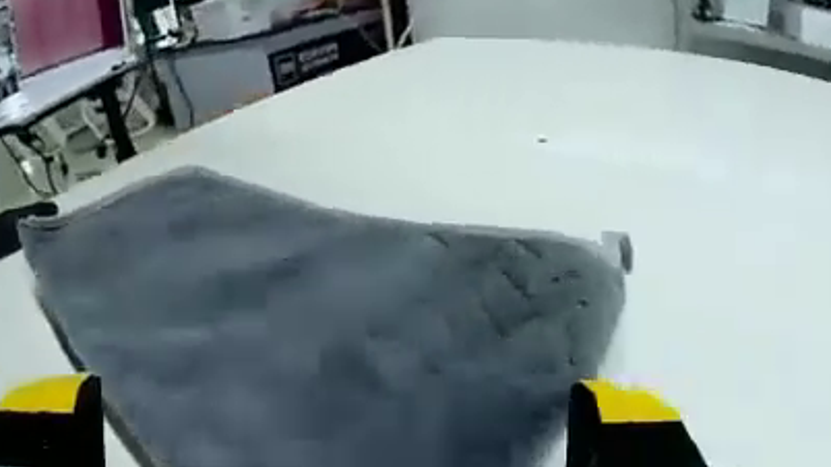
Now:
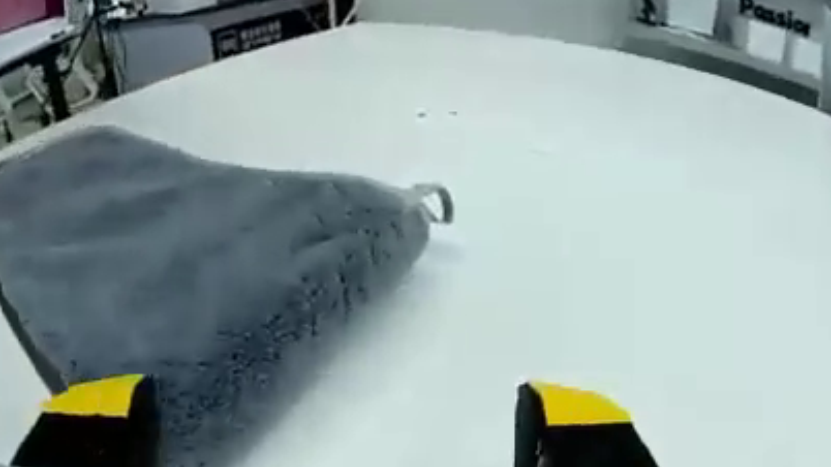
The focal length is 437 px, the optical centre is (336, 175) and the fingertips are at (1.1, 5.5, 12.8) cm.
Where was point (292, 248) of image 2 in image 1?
[496, 328]
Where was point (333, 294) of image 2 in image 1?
[565, 381]
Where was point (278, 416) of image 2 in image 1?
out of view
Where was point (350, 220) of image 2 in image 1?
[559, 289]
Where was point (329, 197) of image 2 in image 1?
[522, 260]
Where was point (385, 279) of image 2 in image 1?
[602, 353]
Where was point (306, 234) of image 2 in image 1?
[509, 309]
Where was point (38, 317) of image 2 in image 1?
[147, 419]
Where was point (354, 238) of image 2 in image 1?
[573, 312]
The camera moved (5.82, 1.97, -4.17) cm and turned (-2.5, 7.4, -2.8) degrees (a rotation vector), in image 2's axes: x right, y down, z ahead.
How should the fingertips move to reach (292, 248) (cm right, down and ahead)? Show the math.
In image 1: (496, 328)
Lens distortion: large, but it mostly cancels out here
With the camera's turn undone = (496, 328) rotated by (2.5, -7.4, 2.8) degrees = (426, 308)
Parallax in x = 426 - 292 = 134 px
Pixels from centre = 426 - 336 = 90 px
Depth = (focal length × move right - pixels from centre × move ahead) / parallax = (437 × 5.82 - 90 × (-4.17)) / 134 = (2543.34 - (-375.3)) / 134 = 2918.64 / 134 = 21.8 cm
Right of the camera = (x - centre x) × depth / focal length = (292 - 336) × 21.8 / 437 = -2.2 cm
Down from the camera = (y - centre y) × depth / focal length = (248 - 175) × 21.8 / 437 = 3.6 cm
From the fingertips = (right, down, depth) - fingertips = (-2.2, 3.6, 21.8) - (1.1, 5.5, 12.8) = (-3.3, -1.9, 9.0) cm
Between the fingers? no
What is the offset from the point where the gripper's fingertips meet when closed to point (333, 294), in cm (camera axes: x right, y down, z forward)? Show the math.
In image 1: (565, 381)
Lens distortion: too large to triangulate
Depth by eye ≈ 18.5 cm
Right of the camera ≈ -0.1 cm
Down from the camera ≈ 5.2 cm
From the fingertips = (right, down, depth) - fingertips = (-0.1, 5.2, 18.5) - (1.1, 5.5, 12.8) = (-1.2, -0.3, 5.7) cm
Between the fingers? no
